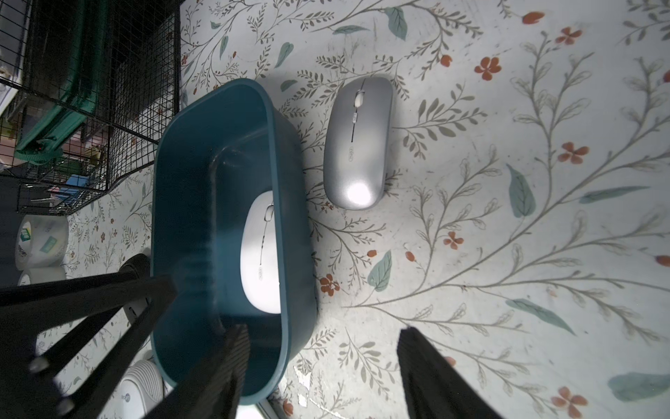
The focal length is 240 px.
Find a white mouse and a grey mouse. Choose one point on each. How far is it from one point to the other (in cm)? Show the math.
White mouse: at (259, 269), depth: about 21.6 cm
Grey mouse: at (357, 136), depth: about 19.6 cm
Difference in the image plane: about 13.9 cm
Depth difference = 21.6 - 19.6 = 2.0 cm
Total distance = sqrt(difference in the image plane^2 + depth difference^2) = sqrt(13.9^2 + 2.0^2) = 14.0 cm
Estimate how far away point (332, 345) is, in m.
0.211
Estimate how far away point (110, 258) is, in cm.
41.6
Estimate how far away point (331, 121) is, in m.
0.212
